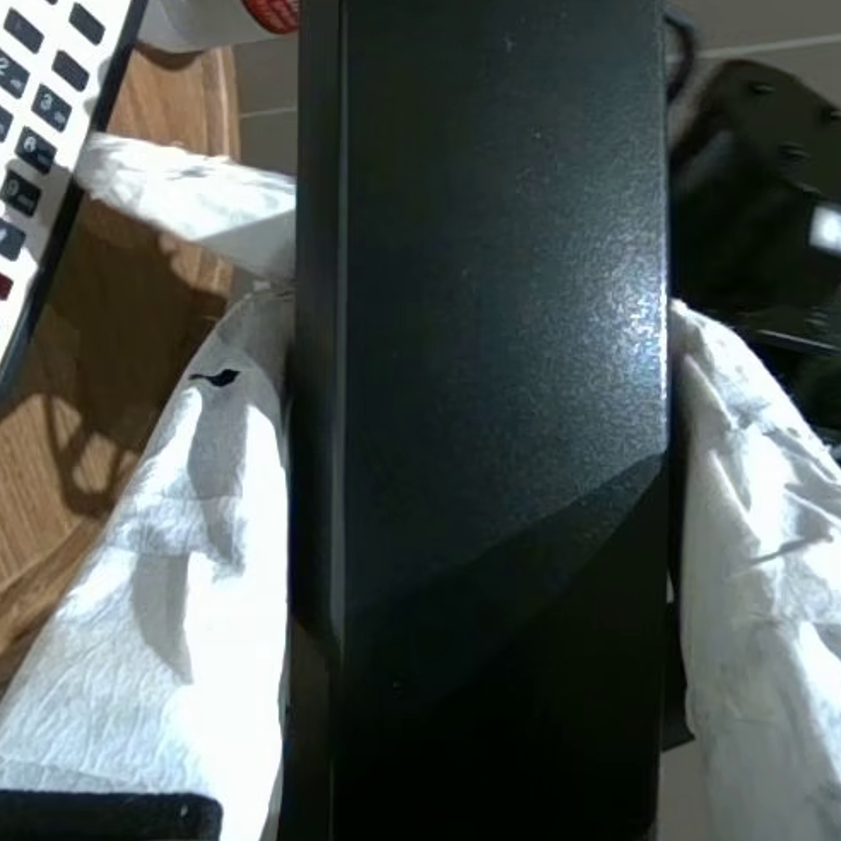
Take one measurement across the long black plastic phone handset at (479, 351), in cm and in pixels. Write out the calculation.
True size ~ 3.3 cm
Edges: (295, 362), (664, 340)
Size in the image = sqrt((664 - 295)**2 + (362 - 340)**2) = 370 px
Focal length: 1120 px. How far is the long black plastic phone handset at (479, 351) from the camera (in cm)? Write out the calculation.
Distance from the camera = focal length * true size / size in the image = 1120 * 3.3 / 370 = 10.0 cm
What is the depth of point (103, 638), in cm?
7.5
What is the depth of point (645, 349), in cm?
9.9
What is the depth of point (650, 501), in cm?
9.8
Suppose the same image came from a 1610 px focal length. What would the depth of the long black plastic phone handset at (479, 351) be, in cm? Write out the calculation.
Distance from the camera = focal length * true size / size in the image = 1610 * 3.3 / 370 = 14.4 cm
